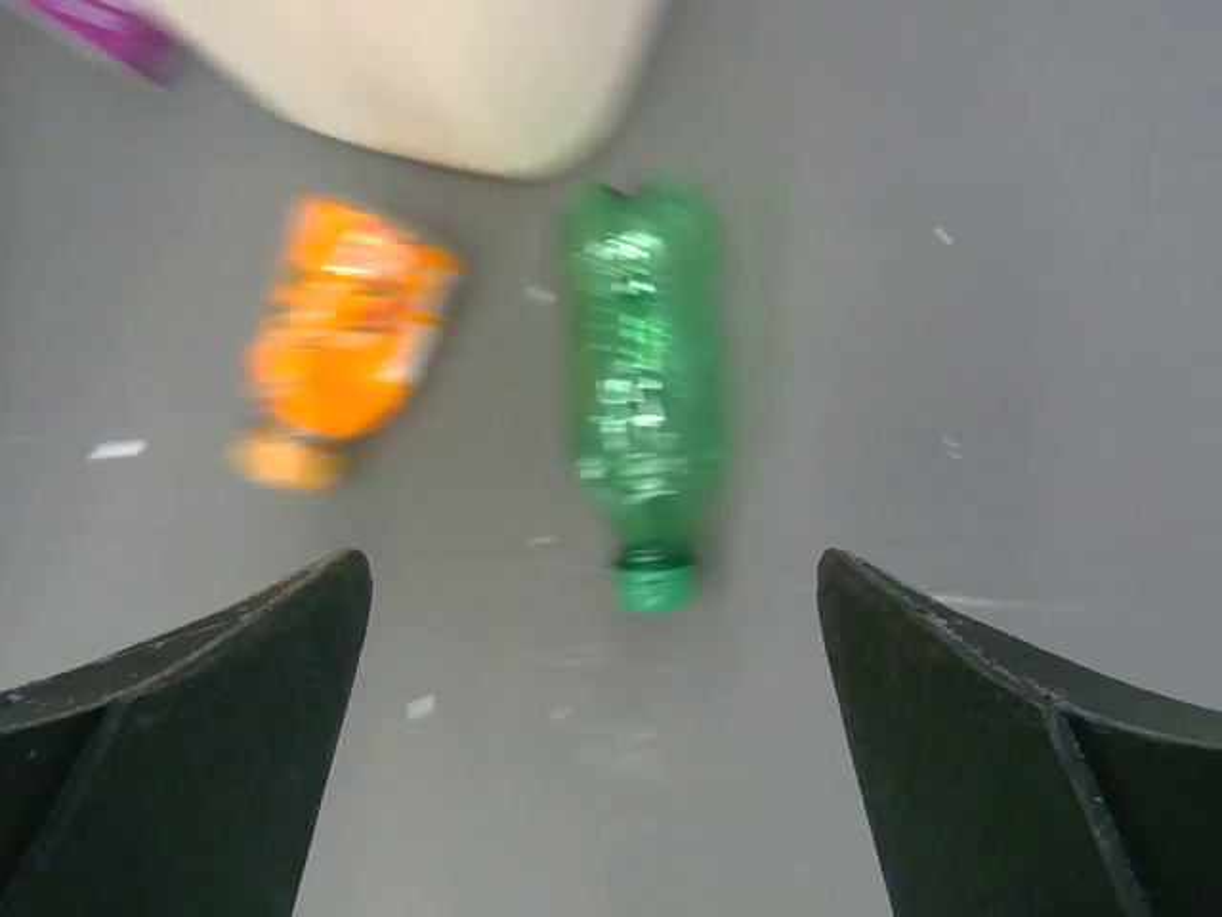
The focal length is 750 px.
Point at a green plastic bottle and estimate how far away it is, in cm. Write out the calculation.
Location: (646, 438)
Endpoints: (638, 194), (653, 614)
Apparent size = √((653 - 638)² + (614 - 194)²) = 420 px
True size ≈ 15.3 cm
Depth = focal length × true size / apparent size = 750 × 15.3 / 420 = 27.3 cm
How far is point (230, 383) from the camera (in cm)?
35.3
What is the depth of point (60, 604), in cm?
35.9
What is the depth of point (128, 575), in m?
0.354
